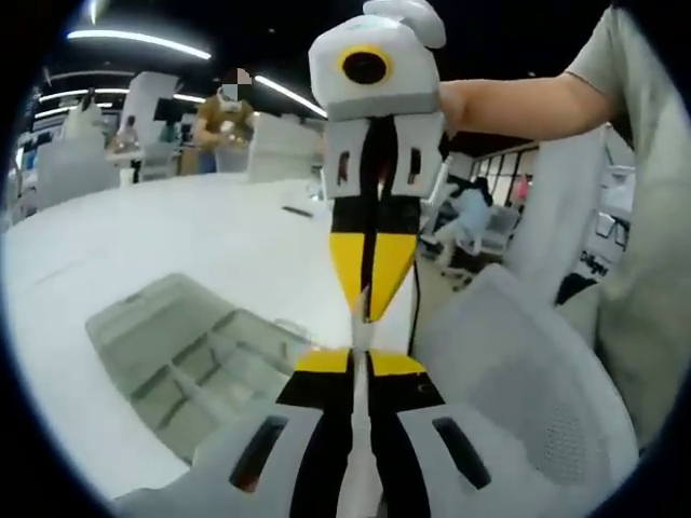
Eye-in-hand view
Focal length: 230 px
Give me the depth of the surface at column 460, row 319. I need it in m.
0.260 meters
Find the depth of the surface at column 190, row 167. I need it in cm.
282.8 centimeters
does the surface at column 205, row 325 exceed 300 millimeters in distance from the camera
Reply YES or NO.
NO
